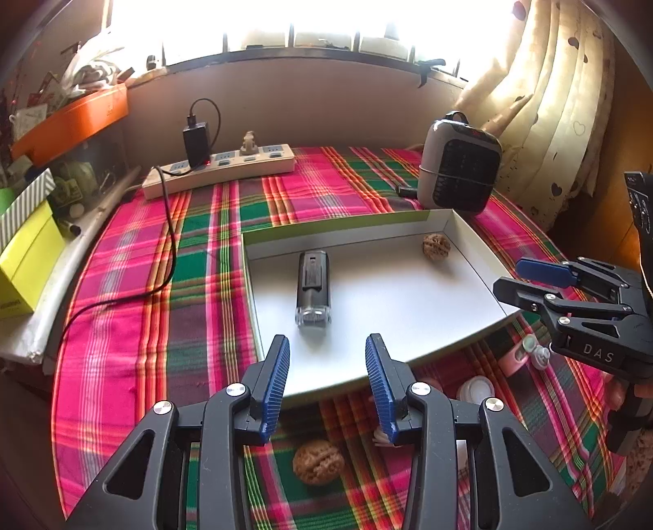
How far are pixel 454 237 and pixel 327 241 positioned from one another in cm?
15.7

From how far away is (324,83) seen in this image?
42.0 cm

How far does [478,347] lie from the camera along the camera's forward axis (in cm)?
19.0

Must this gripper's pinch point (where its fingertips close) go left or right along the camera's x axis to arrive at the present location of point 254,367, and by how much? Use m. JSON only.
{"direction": "left", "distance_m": 0.028}

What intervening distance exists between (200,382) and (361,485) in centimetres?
13.3

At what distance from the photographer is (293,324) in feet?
0.64

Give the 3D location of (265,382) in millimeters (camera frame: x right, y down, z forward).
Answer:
(-22, 38, 83)

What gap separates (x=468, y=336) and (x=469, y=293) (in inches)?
3.54

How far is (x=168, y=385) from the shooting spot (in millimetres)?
150

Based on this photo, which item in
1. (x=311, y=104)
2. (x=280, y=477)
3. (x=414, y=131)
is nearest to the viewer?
(x=280, y=477)

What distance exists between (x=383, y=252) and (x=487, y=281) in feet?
0.40

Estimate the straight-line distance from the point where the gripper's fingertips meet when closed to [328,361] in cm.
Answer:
5.3

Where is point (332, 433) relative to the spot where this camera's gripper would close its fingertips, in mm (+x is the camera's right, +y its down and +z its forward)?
(4, 68, 12)

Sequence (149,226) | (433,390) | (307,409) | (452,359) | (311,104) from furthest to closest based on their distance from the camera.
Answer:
1. (311,104)
2. (149,226)
3. (452,359)
4. (307,409)
5. (433,390)

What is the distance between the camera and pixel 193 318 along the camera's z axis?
0.627 ft

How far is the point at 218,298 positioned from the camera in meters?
0.21

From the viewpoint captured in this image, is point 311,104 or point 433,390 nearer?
point 433,390

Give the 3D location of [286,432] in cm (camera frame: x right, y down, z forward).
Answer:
(-2.6, 10.2, 14.1)

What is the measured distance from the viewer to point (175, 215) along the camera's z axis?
28.8 cm

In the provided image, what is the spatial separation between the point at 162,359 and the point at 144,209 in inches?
10.33

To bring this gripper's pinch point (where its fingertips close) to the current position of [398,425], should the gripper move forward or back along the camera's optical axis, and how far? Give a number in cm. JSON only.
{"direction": "back", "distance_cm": 6.4}

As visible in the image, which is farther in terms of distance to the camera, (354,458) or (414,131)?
(414,131)

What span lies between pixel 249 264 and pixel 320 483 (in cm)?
19.2

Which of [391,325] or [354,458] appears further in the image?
[391,325]

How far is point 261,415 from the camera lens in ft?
0.23

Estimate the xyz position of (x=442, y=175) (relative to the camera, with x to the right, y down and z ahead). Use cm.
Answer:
(14.7, -13.0, 27.7)

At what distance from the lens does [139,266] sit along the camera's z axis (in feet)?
0.73
